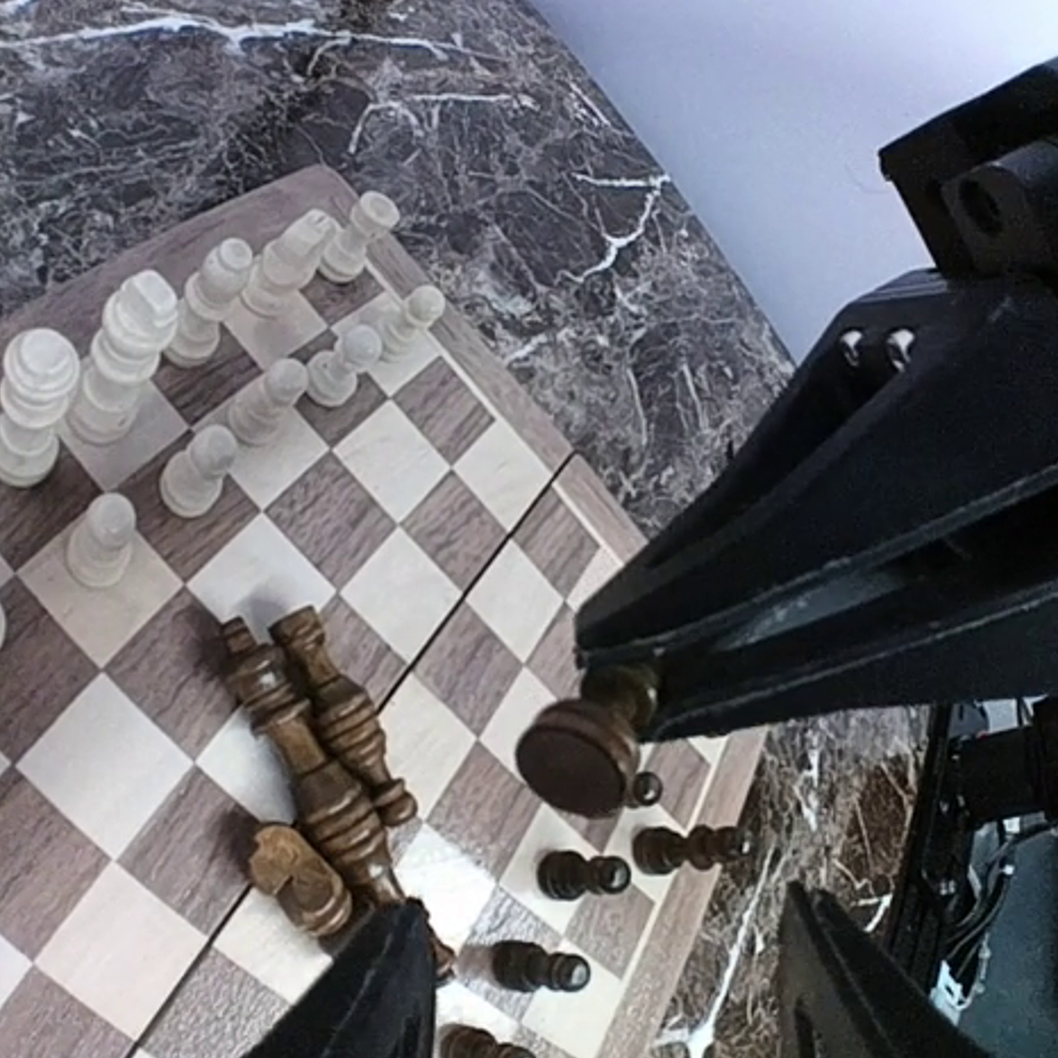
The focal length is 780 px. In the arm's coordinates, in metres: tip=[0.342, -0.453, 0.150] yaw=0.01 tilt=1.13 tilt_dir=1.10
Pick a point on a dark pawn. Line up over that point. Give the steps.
Dark pawn: pixel (525, 966)
Going straight down, the gripper lands at: (317, 916)
Offset right in the picture ≈ 0.064 m
Offset up in the picture ≈ -0.011 m
Picture right, in the arm's axes = (cos(yaw), sin(yaw)) = (cos(0.01), sin(0.01)) = (1.000, 0.010)
Picture up, in the arm's axes = (-sin(yaw), cos(yaw)) = (-0.010, 1.000)
Move = offset right × picture right + offset up × picture up = 0.064 × (1.000, 0.010) + (-0.011) × (-0.010, 1.000) = (0.064, -0.010) m
New position = tip + move = (0.342, -0.453) + (0.064, -0.010) = (0.406, -0.463) m
Distance to move = √(0.064² + (-0.010)²) = 0.065 m
Already lined up (within 0.02 m)? 0.065 ≥ 0.02, so no
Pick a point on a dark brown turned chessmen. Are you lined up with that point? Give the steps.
Dark brown turned chessmen: pixel (580, 745)
Going straight down, the gripper lands at: (317, 916)
Offset right in the picture ≈ -0.010 m (as if seen from straight overhead; perspective puts the point's pixel right of the landing spot)
Offset up in the picture ≈ 0.024 m
Picture right, in the arm's axes = (cos(yaw), sin(yaw)) = (cos(0.01), sin(0.01)) = (1.000, 0.010)
Picture up, in the arm's axes = (-sin(yaw), cos(yaw)) = (-0.010, 1.000)
Move = offset right × picture right + offset up × picture up = -0.010 × (1.000, 0.010) + 0.024 × (-0.010, 1.000) = (-0.010, 0.024) m
New position = tip + move = (0.342, -0.453) + (-0.010, 0.024) = (0.332, -0.429) m
Distance to move = √((-0.010)² + 0.024²) = 0.026 m
Lined up (within 0.02 m)? 0.026 ≥ 0.02, so no
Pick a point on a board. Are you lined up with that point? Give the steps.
Board: pixel (76, 916)
Going straight down, the gripper lands at: (317, 916)
Offset right in the picture ≈ -0.052 m
Offset up in the picture ≈ -0.007 m
Picture right, in the arm's axes = (cos(yaw), sin(yaw)) = (cos(0.01), sin(0.01)) = (1.000, 0.010)
Picture up, in the arm's axes = (-sin(yaw), cos(yaw)) = (-0.010, 1.000)
Move = offset right × picture right + offset up × picture up = -0.052 × (1.000, 0.010) + (-0.007) × (-0.010, 1.000) = (-0.052, -0.008) m
New position = tip + move = (0.342, -0.453) + (-0.052, -0.008) = (0.290, -0.461) m
Distance to move = √((-0.052)² + (-0.008)²) = 0.053 m
Lined up (within 0.02 m)? 0.053 ≥ 0.02, so no
